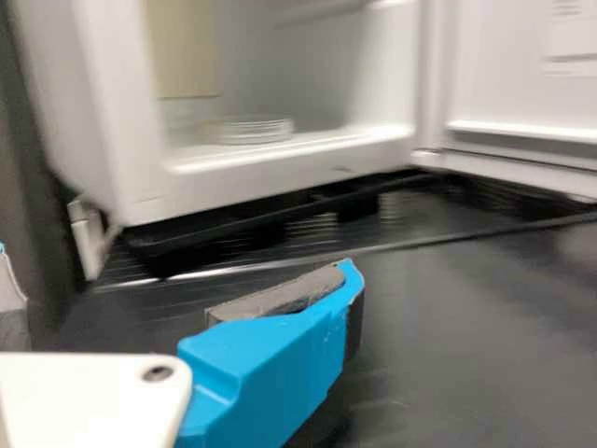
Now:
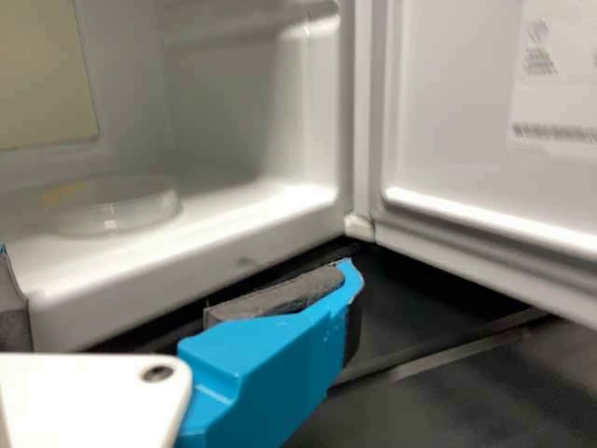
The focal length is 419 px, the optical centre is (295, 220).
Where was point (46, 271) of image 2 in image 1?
[214, 155]
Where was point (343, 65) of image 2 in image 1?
[422, 25]
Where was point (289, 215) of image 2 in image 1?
[373, 140]
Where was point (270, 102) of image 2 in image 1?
[359, 60]
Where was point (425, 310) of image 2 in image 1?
[477, 213]
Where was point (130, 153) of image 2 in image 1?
[239, 110]
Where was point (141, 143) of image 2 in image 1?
[248, 103]
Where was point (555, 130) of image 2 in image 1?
[575, 56]
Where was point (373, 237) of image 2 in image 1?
[439, 165]
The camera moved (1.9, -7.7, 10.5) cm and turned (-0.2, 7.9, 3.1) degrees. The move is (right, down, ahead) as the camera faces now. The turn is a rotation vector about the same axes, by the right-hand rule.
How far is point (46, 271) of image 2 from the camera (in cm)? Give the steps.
In image 1: (214, 155)
Lens distortion: small
Corrected for the turn = (214, 155) rotated by (0.2, -7.9, -3.1) degrees = (148, 157)
Disparity in y = 157 - 271 = -114 px
Pixels from centre = 157 - 220 = -63 px
Depth = (focal length · move down - pixels from centre · move ahead) / disparity = (419 · (-7.7) - (-63) · 10.5) / (-114) = (-3226.3 - (-661.5)) / (-114) = -2564.8 / (-114) = 22.5 cm
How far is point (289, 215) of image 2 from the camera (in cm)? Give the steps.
In image 1: (373, 140)
Lens distortion: small
Corrected for the turn = (373, 140) rotated by (0.2, -7.9, -3.1) degrees = (310, 137)
Disparity in y = 137 - 215 = -78 px
Pixels from centre = 137 - 220 = -83 px
Depth = (focal length · move down - pixels from centre · move ahead) / disparity = (419 · (-7.7) - (-83) · 10.5) / (-78) = (-3226.3 - (-871.5)) / (-78) = -2354.8 / (-78) = 30.2 cm
